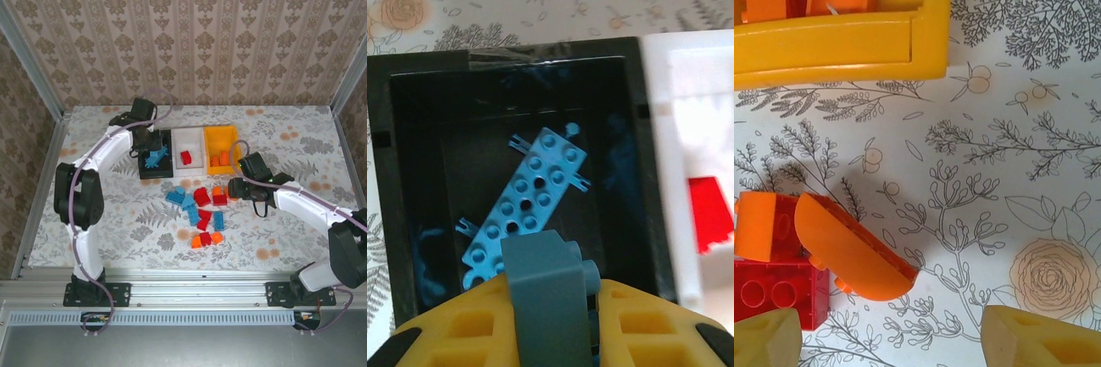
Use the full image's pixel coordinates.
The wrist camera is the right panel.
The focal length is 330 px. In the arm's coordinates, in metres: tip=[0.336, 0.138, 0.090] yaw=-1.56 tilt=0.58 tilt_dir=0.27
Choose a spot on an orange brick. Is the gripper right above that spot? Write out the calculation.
Orange brick: at (762, 226)
Going straight down, the gripper lands at: (908, 295)
Error right in the picture: about -0.066 m
Error up in the picture: about 0.030 m
Picture right, in the arm's axes = (cos(yaw), sin(yaw)) = (cos(-1.56), sin(-1.56)) = (0.011, -1.000)
Picture up, in the arm's axes = (-sin(yaw), cos(yaw)) = (1.000, 0.011)
Move = error right * picture right + error up * picture up = -0.066 * (0.011, -1.000) + 0.030 * (1.000, 0.011) = (0.029, 0.066) m
Goal = tip + move = (0.336, 0.138) + (0.029, 0.066) = (0.365, 0.204) m
Distance to move = sqrt(0.029^2 + 0.066^2) = 0.072 m
Lined up (within 0.02 m)? 0.072 >= 0.02, so no
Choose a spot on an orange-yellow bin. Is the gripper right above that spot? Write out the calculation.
Orange-yellow bin: at (809, 49)
Going straight down, the gripper lands at: (908, 295)
Error right in the picture: about -0.040 m
Error up in the picture: about 0.107 m
Picture right, in the arm's axes = (cos(yaw), sin(yaw)) = (cos(-1.56), sin(-1.56)) = (0.011, -1.000)
Picture up, in the arm's axes = (-sin(yaw), cos(yaw)) = (1.000, 0.011)
Move = error right * picture right + error up * picture up = -0.040 * (0.011, -1.000) + 0.107 * (1.000, 0.011) = (0.107, 0.041) m
Goal = tip + move = (0.336, 0.138) + (0.107, 0.041) = (0.443, 0.179) m
Distance to move = sqrt(0.107^2 + 0.041^2) = 0.115 m
Lined up (within 0.02 m)? 0.115 >= 0.02, so no
